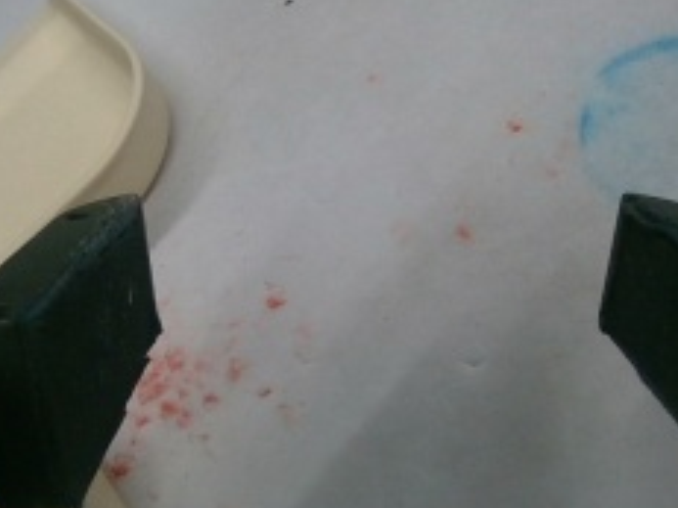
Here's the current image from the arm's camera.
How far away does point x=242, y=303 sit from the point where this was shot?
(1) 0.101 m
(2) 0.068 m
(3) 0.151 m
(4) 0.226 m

3

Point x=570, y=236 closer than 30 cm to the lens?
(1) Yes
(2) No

1

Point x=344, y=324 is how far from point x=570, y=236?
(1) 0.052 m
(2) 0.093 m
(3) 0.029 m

1

